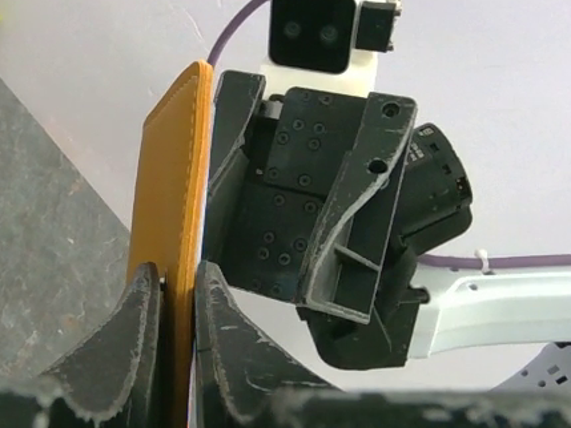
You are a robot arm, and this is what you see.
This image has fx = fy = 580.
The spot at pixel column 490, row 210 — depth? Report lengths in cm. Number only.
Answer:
79.7
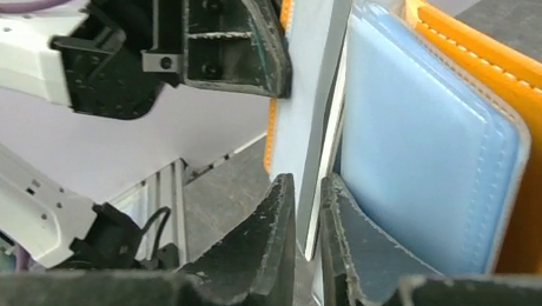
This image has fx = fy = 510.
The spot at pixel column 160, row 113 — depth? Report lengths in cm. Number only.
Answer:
83.0
